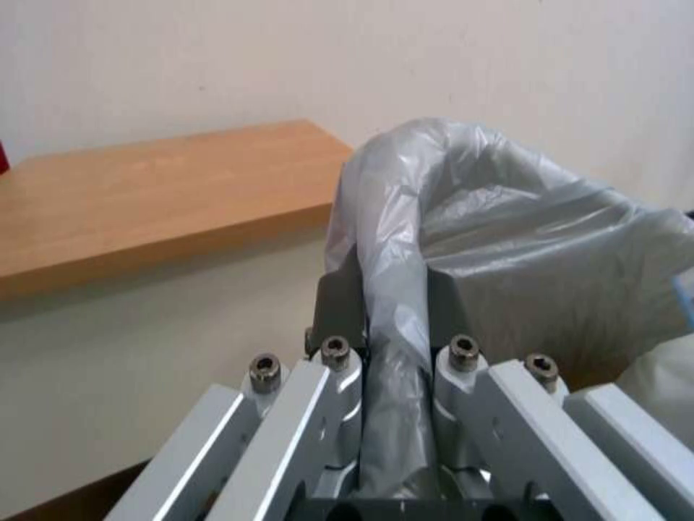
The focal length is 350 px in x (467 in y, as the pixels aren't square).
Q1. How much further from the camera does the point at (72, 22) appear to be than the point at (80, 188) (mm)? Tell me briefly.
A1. Something like 108 mm.

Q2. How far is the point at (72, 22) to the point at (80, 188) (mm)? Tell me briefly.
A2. Roughly 234 mm in a straight line.

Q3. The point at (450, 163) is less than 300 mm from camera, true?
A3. Yes

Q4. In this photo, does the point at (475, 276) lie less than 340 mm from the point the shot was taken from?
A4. Yes

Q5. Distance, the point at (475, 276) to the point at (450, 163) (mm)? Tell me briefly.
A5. Just about 39 mm.

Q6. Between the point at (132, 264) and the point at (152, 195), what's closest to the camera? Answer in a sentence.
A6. The point at (132, 264) is nearer.

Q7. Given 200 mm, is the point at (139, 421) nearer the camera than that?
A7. No

